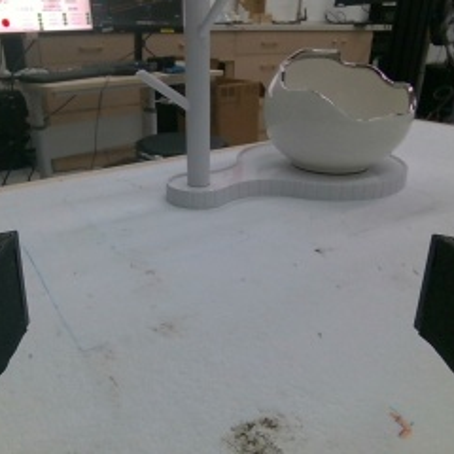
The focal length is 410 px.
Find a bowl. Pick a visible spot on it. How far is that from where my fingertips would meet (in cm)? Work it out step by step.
Where the fingertips would meet: at (214, 254), depth ≈ 11.4 cm
Bowl: at (339, 112), depth ≈ 33.6 cm
Forward = object depth − fingertip depth = 33.6 − 11.4 = 22.2 cm
Right of the fingertips ≈ 12.1 cm
Down from the fingertips ≈ -10.2 cm
Distance = √(forward² + right² + down²) = √(22.2² + 12.1² + (-10.2)²) = 27.3 cm
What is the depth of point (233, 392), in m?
0.168
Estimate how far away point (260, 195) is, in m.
0.373
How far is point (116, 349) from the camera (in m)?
0.193
